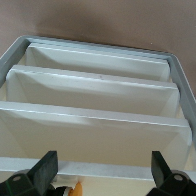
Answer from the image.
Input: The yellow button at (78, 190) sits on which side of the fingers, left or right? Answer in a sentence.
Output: The yellow button at (78, 190) is positioned to the gripper's left.
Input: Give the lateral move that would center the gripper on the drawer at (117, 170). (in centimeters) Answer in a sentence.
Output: Centering the tool tip on the drawer at (117, 170) calls for a sideways translation of 1.3 cm right.
